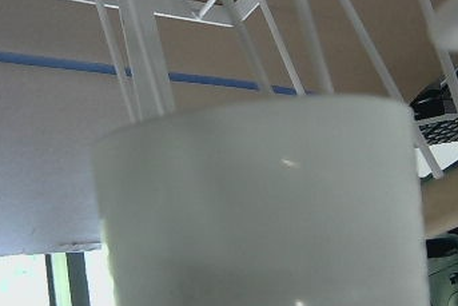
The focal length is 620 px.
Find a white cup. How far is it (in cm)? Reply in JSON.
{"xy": [262, 225], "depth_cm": 10.9}
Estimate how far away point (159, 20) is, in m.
0.359
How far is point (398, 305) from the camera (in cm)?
11.7
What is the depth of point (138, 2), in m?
0.324
